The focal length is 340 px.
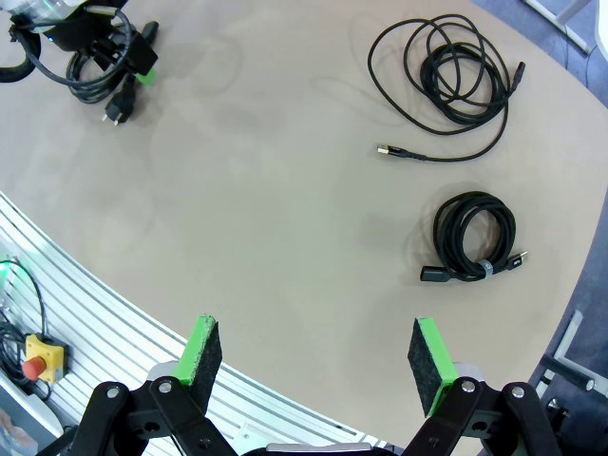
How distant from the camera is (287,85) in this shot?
38.6cm

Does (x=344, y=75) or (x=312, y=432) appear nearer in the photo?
(x=344, y=75)

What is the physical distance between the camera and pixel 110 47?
28.3 centimetres

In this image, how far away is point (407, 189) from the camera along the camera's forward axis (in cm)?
38.1

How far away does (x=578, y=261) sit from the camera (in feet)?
1.223

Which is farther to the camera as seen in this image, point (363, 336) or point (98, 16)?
point (363, 336)

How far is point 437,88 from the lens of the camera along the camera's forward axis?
14.64 inches

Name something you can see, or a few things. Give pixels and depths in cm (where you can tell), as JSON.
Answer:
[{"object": "loose cable", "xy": [456, 71]}, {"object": "tight coil", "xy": [474, 237], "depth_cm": 37.8}]

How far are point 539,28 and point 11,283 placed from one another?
2.338m

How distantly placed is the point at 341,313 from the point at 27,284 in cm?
64.2

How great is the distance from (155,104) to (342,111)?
237 mm

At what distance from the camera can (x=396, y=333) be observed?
0.380m

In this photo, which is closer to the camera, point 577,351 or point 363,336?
point 363,336

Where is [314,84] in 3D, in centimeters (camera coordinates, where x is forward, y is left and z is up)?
(38.5, -1.2, 18.2)

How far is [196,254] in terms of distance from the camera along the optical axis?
0.387m

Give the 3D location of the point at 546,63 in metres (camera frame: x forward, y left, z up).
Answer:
(0.376, -0.362, 0.259)

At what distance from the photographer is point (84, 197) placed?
0.393 metres

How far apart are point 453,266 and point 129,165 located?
41.0cm
